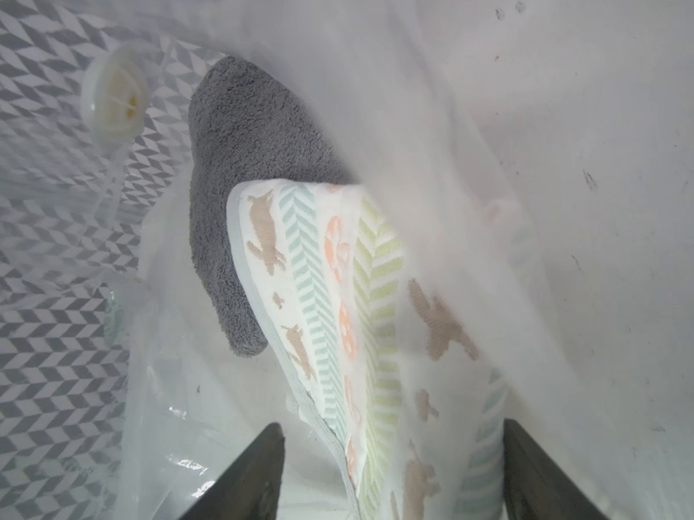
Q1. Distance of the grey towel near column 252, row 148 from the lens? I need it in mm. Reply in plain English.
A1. The grey towel near column 252, row 148 is at a depth of 210 mm.

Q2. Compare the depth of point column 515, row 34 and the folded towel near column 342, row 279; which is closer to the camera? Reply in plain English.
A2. In this photo, of point column 515, row 34 and the folded towel near column 342, row 279, the one closer to the camera is the folded towel near column 342, row 279.

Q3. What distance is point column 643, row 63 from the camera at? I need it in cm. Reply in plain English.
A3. The distance between the lens and point column 643, row 63 is 14 cm.

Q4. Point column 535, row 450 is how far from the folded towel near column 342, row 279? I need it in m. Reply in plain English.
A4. From the folded towel near column 342, row 279 to point column 535, row 450 it is 0.09 m.

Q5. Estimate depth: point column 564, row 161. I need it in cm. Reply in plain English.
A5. Point column 564, row 161 appears at a camera distance of 15 cm.

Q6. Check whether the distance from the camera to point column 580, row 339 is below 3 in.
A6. no

